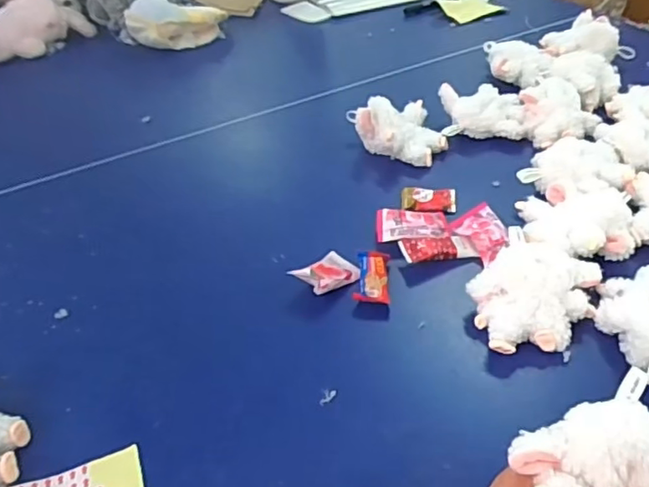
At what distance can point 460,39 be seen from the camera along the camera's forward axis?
1083 mm

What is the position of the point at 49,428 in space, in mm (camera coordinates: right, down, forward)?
(-230, 157, 507)

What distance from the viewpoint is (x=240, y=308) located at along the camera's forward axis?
582 millimetres

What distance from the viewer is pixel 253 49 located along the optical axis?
1.133 m

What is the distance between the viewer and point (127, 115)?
39.01 inches

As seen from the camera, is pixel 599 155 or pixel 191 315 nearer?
pixel 191 315

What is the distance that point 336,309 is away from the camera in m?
0.580

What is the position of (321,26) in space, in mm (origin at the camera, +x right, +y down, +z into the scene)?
(-1, -419, 1170)

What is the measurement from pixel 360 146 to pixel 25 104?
633 millimetres

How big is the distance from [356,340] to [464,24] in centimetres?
78.7

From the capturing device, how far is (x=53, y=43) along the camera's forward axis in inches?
44.45

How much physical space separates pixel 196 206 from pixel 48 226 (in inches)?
6.78

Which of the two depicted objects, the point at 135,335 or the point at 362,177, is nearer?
the point at 135,335

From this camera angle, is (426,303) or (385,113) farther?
(385,113)

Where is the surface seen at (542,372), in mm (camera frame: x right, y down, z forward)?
(192, 113, 493)

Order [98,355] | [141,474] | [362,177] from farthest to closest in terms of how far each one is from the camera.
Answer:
[362,177]
[98,355]
[141,474]

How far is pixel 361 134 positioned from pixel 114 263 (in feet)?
1.107

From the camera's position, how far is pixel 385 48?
110.0 centimetres

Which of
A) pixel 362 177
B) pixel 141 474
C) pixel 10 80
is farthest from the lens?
pixel 10 80

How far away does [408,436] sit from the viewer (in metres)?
0.463

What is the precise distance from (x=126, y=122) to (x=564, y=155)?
67.0cm

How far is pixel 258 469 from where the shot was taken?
449 mm

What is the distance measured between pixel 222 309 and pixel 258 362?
79mm
